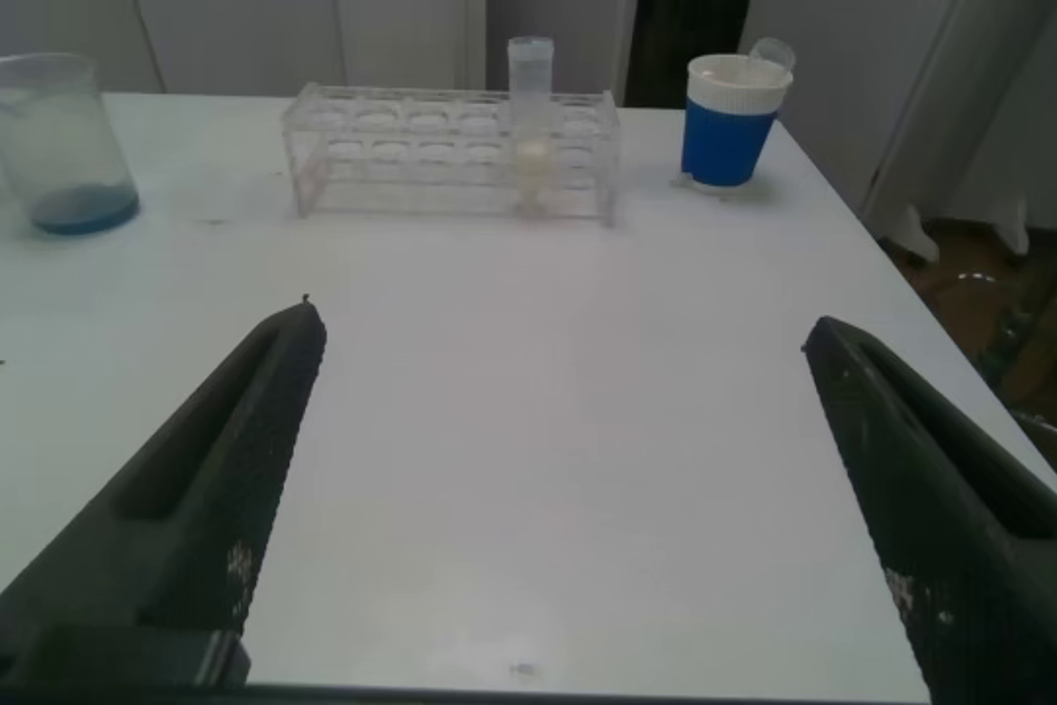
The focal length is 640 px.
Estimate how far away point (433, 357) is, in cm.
36.3
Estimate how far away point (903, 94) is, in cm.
142.5
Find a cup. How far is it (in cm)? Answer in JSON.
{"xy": [32, 94], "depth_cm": 39.1}
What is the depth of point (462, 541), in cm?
27.6
